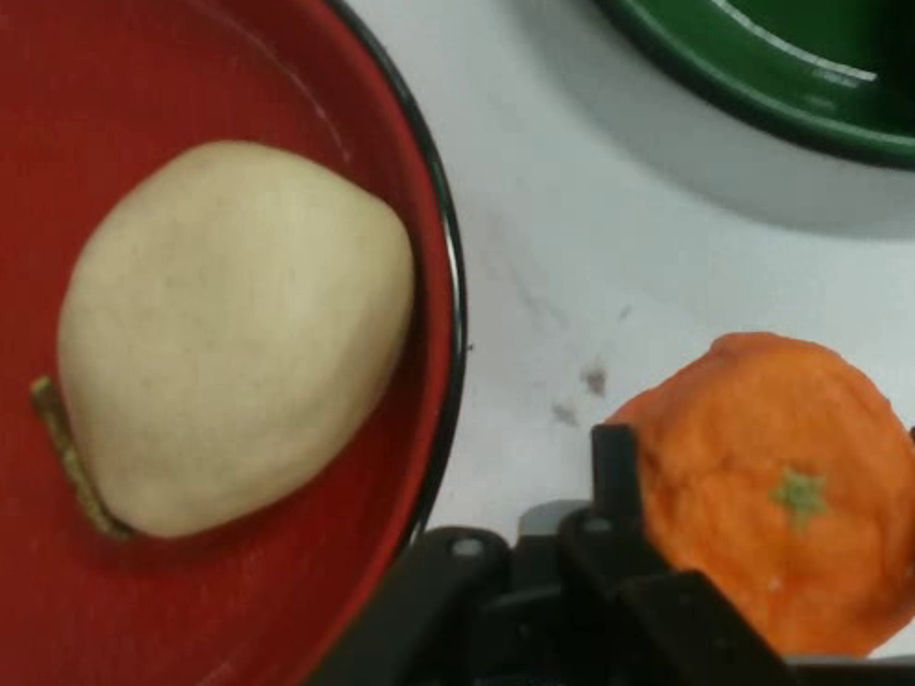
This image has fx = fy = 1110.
1. As seen in the photo, which lies farther from the camera: the orange or the pale fruit? Answer in JSON.
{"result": "pale fruit"}
2. Please work out how wide the pale fruit is. Report lengths in inches. Answer in JSON.
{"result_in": 2.7}
